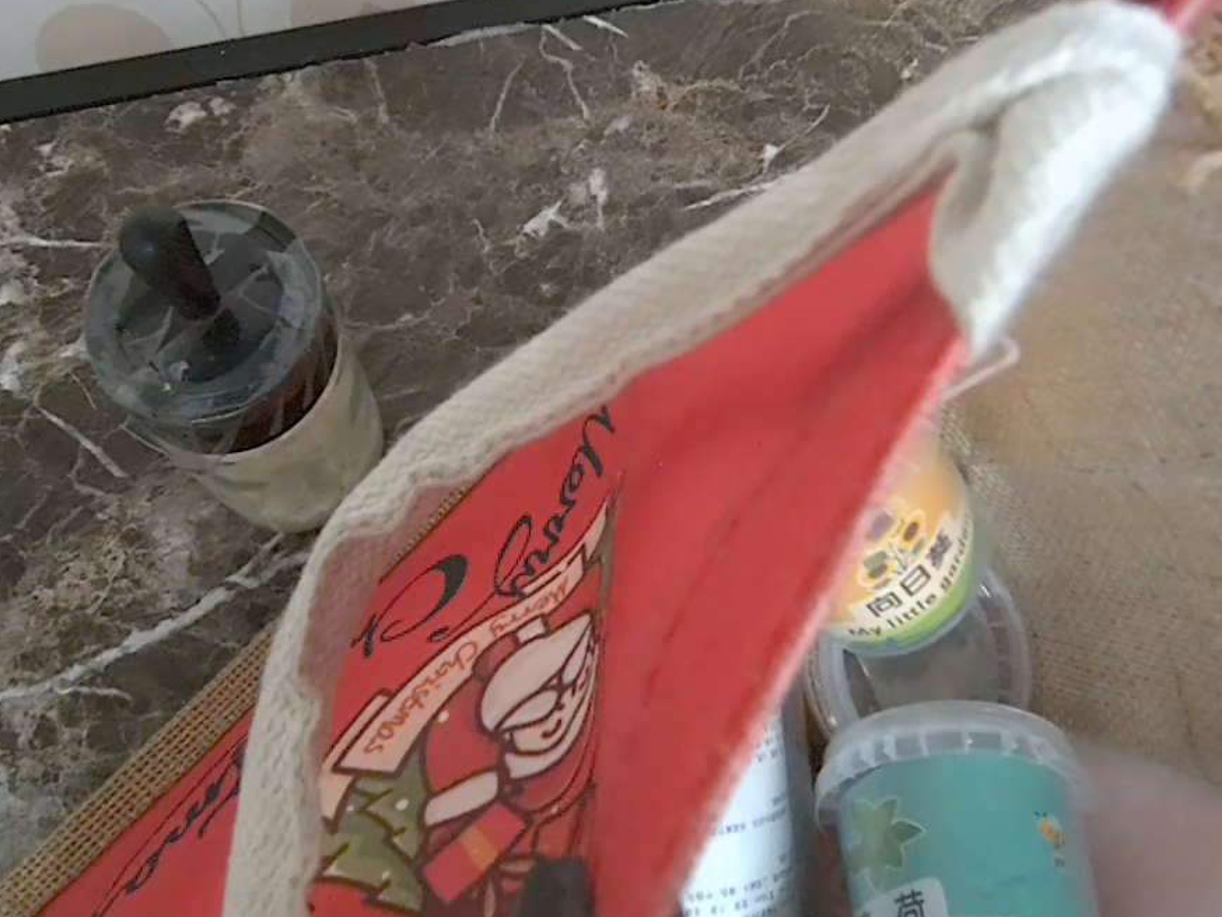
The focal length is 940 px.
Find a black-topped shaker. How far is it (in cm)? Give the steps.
Location: (221, 363)
Edge pixels: (156, 447), (317, 266)
Size in pixels = sqrt((317 - 156)^2 + (447 - 266)^2) = 242 px
True size: about 6.1 cm
Depth = focal length * true size / size in pixels = 940 * 6.1 / 242 = 23.7 cm
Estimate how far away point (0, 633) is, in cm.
32.2
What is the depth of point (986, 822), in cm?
22.4
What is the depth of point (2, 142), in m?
0.39
